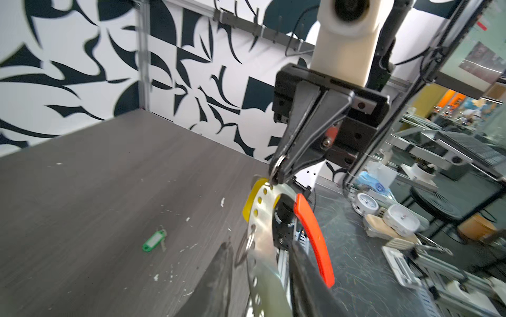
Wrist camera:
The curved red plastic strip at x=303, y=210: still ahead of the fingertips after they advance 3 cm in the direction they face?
Yes.

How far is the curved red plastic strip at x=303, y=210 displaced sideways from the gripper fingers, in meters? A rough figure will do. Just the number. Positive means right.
+0.04

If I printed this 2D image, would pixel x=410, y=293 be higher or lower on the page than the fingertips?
Lower.

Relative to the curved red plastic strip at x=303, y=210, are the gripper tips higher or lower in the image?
Lower.

